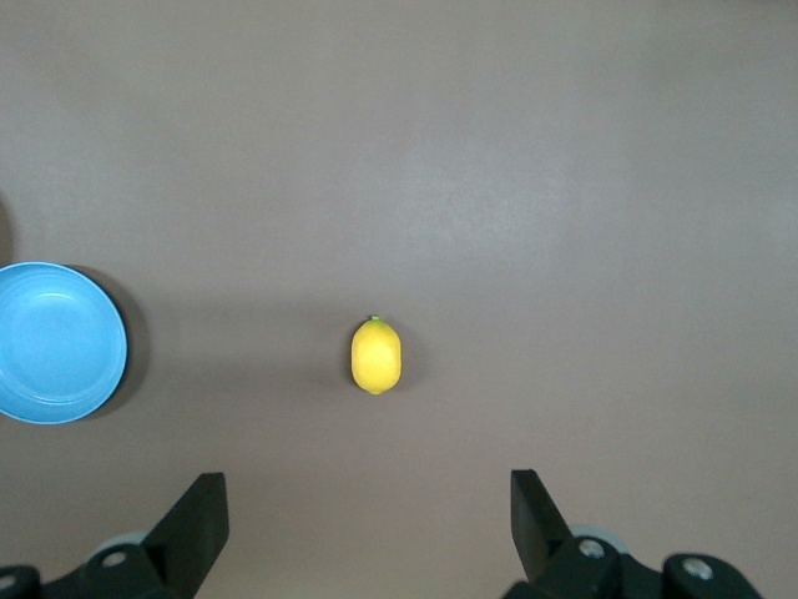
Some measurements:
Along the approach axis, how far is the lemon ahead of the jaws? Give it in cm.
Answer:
The lemon is 38.8cm ahead.
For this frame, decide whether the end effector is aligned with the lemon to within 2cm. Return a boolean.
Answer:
False
